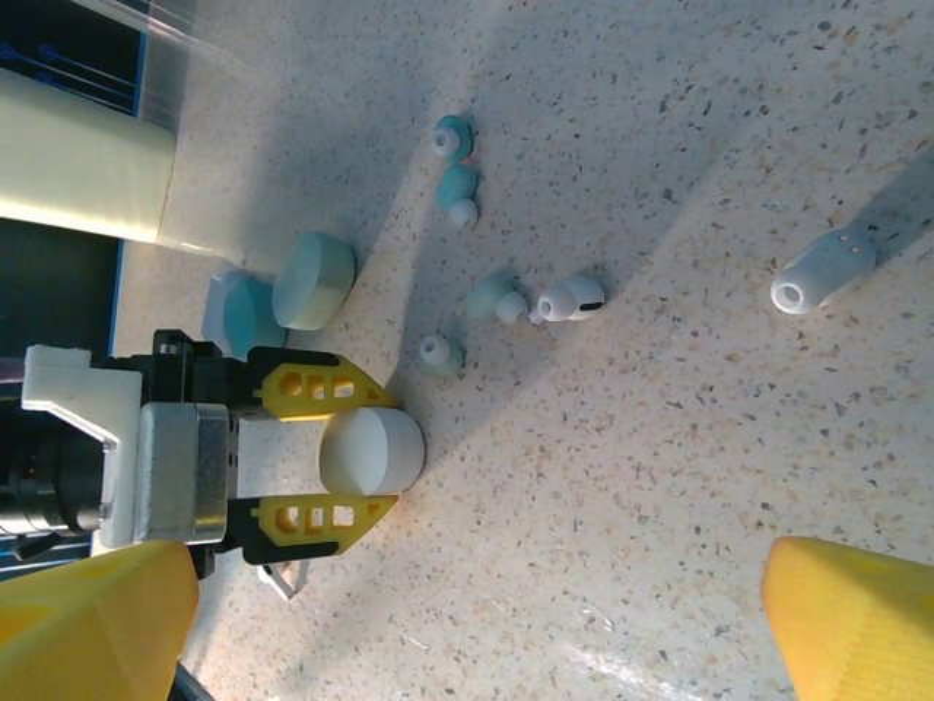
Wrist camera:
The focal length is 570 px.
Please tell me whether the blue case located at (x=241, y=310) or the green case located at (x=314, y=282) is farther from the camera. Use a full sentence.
Between the blue case located at (x=241, y=310) and the green case located at (x=314, y=282), the greater distance from the camera belongs to the blue case.
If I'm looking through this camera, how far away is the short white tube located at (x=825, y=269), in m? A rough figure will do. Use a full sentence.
The estimated depth of the short white tube located at (x=825, y=269) from the camera is 0.14 meters.
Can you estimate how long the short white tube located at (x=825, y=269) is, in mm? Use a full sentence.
The longest measurement of the short white tube located at (x=825, y=269) is around 30 millimeters.
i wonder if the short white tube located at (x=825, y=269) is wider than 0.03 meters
No
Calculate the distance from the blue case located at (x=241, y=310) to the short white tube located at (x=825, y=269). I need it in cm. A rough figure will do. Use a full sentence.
The blue case located at (x=241, y=310) and the short white tube located at (x=825, y=269) are 32 centimeters apart.
